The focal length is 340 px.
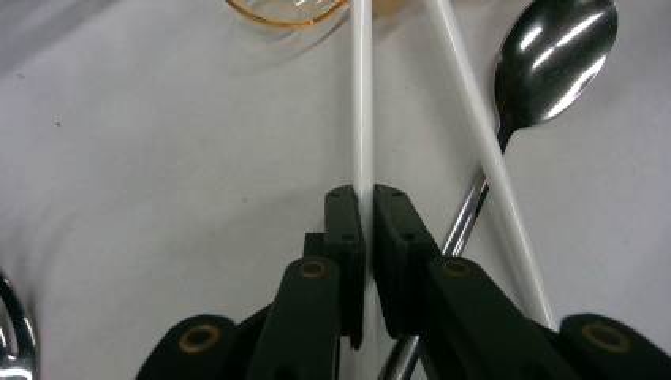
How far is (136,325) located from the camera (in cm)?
9.9

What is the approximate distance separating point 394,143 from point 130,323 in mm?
99

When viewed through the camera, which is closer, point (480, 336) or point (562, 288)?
point (480, 336)

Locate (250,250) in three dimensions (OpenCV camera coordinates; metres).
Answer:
(-0.026, 0.019, 0.107)

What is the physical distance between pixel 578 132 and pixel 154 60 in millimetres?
153

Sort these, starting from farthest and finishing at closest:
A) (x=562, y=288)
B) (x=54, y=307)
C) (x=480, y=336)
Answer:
(x=562, y=288) > (x=54, y=307) > (x=480, y=336)

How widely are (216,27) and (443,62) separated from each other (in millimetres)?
81

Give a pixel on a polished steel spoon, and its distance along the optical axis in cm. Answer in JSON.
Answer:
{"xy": [554, 54], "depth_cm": 11.2}

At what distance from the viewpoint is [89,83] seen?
107mm

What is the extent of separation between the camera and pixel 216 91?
11.2 cm

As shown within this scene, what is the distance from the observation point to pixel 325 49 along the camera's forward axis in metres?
0.120

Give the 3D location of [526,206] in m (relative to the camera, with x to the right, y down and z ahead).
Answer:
(0.068, 0.006, 0.121)

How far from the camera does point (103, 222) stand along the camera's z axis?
0.335 ft

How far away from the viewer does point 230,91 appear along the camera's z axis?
11.3 centimetres

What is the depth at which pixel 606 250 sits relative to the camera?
123 mm

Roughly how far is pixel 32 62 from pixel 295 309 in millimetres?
117

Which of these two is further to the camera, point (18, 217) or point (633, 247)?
point (633, 247)

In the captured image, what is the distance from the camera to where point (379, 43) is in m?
0.123
